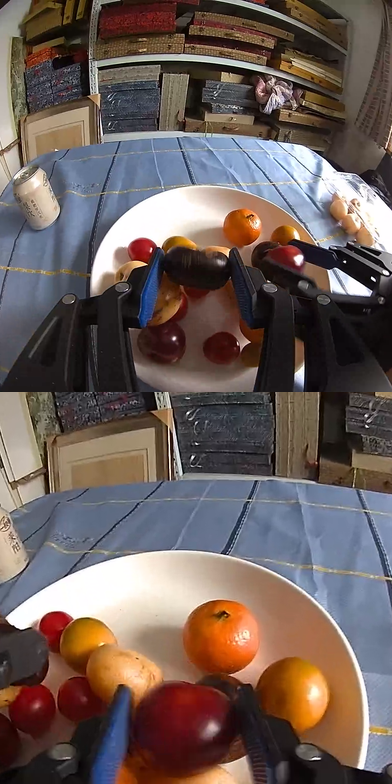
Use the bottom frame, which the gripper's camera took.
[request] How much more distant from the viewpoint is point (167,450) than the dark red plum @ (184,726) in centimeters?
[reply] 102.3 cm
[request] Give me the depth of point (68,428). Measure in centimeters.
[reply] 133.4 cm
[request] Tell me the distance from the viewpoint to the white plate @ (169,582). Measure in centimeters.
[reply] 24.5 cm
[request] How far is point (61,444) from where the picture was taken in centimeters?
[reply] 125.6 cm
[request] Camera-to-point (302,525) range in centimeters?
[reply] 34.6 cm
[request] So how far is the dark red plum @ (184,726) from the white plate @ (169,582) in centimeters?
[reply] 15.9 cm
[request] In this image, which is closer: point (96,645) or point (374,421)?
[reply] point (96,645)
